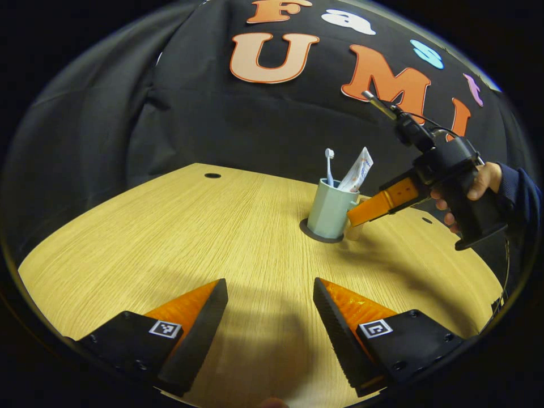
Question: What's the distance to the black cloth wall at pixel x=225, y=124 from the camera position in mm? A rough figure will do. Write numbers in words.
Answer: Six hundred one millimetres.

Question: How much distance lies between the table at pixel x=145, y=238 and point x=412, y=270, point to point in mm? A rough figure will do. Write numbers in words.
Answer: Four hundred eighty-eight millimetres.

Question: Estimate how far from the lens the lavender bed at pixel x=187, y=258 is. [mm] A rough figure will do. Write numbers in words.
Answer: Lavender bed not found.

